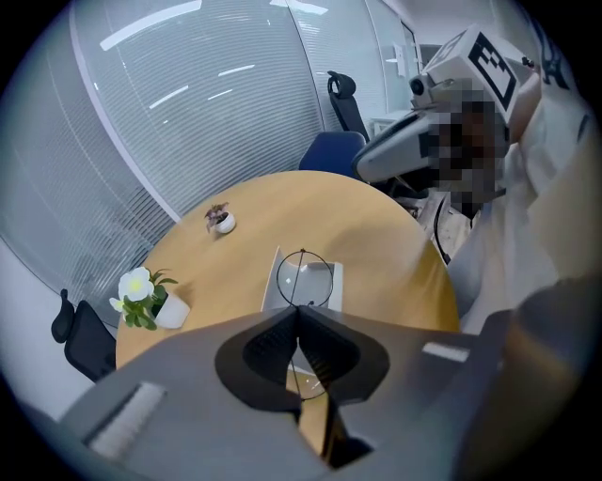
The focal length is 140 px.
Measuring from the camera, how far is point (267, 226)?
35.8 cm

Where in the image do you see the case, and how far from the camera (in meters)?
(334, 292), 0.192 meters

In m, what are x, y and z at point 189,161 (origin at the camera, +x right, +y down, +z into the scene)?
(-0.517, -0.372, 0.533)

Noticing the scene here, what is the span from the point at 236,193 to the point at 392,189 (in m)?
0.92

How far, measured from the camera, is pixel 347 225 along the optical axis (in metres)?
0.29

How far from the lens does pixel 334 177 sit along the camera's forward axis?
44.0 cm

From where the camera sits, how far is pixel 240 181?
29.24 inches

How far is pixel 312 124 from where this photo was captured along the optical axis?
0.81m

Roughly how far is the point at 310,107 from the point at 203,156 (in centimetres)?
74.2

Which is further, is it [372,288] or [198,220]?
[198,220]

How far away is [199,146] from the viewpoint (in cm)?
52.8

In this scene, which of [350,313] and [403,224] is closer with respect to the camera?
[350,313]

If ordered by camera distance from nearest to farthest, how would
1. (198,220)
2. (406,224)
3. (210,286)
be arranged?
(406,224)
(210,286)
(198,220)

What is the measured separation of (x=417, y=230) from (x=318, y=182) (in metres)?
0.32

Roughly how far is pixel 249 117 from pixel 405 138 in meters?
0.83

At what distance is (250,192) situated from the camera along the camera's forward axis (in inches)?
21.08

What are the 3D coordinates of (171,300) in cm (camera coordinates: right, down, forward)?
(-24.1, 12.0, 20.6)

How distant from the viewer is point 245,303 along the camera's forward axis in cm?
23.3
